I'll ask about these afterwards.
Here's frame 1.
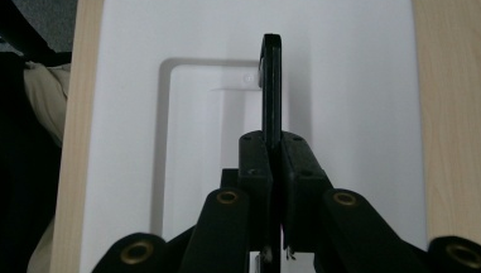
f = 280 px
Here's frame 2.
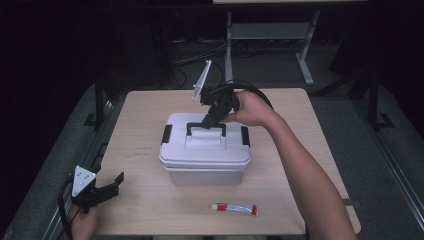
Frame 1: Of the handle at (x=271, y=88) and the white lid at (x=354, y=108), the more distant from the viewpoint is the white lid.
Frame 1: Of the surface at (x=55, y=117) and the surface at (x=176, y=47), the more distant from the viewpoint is the surface at (x=55, y=117).
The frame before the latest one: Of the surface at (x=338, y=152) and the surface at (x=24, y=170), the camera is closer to the surface at (x=338, y=152).
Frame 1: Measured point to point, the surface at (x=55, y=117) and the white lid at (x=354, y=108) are forty-two centimetres apart.
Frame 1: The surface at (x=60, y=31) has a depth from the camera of one hundred three centimetres.
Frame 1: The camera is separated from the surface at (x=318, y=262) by seven centimetres.
